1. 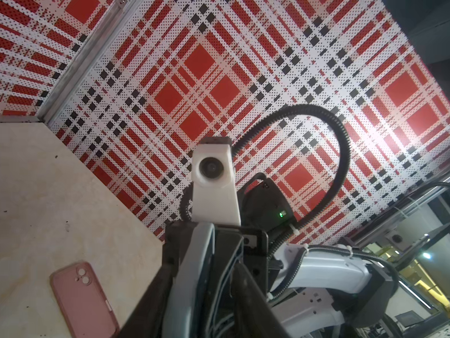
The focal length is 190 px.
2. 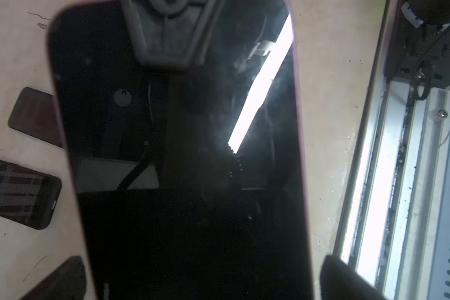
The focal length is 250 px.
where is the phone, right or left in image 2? Left.
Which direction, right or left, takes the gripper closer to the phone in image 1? Left.
